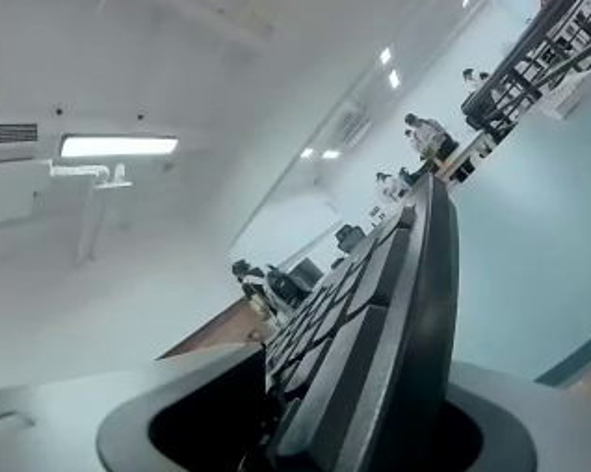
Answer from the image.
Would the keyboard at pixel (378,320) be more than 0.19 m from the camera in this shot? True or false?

false

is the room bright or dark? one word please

bright

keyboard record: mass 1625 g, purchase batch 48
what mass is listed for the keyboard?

the keyboard's listed mass is 1625 g.

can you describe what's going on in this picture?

it's a tilted view of a bright indoor room, with a dark keyboard seen close up from a low angle. several people are in the background near desks and equipment. the walls and ceiling are pale, with a few lights on.

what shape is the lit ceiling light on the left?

a long rectangle

